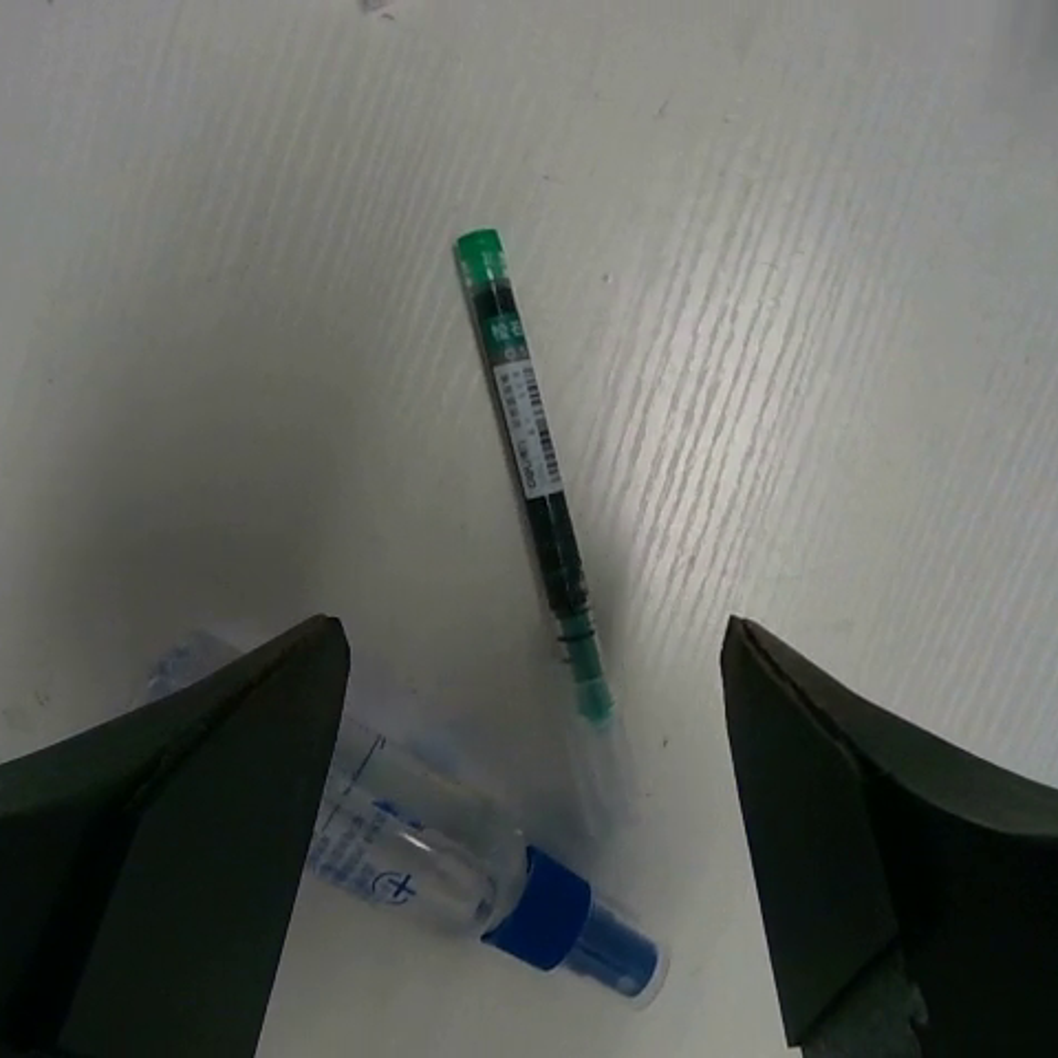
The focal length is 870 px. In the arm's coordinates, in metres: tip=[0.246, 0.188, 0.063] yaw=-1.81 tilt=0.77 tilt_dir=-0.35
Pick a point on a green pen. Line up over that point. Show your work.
Green pen: pixel (534, 472)
Where the gripper would land: (517, 585)
Offset right in the picture: about 0.004 m
Offset up in the picture: about 0.028 m
Picture right, in the arm's axes = (cos(yaw), sin(yaw)) = (cos(-1.81), sin(-1.81)) = (-0.237, -0.972)
Picture up, in the arm's axes = (-sin(yaw), cos(yaw)) = (0.972, -0.237)
Move = offset right * picture right + offset up * picture up = 0.004 * (-0.237, -0.972) + 0.028 * (0.972, -0.237) = (0.026, -0.011) m
Goal = tip + move = (0.246, 0.188) + (0.026, -0.011) = (0.272, 0.177) m
Distance to move = sqrt(0.026^2 + (-0.011)^2) = 0.028 m
Lined up before the move (within 0.02 m)? 0.028 >= 0.02, so no
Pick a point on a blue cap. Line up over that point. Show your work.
Blue cap: pixel (543, 911)
Where the gripper would land: (517, 585)
Offset right in the picture: about 0.004 m
Offset up in the picture: about -0.069 m
Picture right, in the arm's axes = (cos(yaw), sin(yaw)) = (cos(-1.81), sin(-1.81)) = (-0.237, -0.972)
Picture up, in the arm's axes = (-sin(yaw), cos(yaw)) = (0.972, -0.237)
Move = offset right * picture right + offset up * picture up = 0.004 * (-0.237, -0.972) + (-0.069) * (0.972, -0.237) = (-0.068, 0.012) m
Goal = tip + move = (0.246, 0.188) + (-0.068, 0.012) = (0.178, 0.200) m
Distance to move = sqrt((-0.068)^2 + 0.012^2) = 0.069 m
Lined up before the move (within 0.02 m)? 0.069 >= 0.02, so no
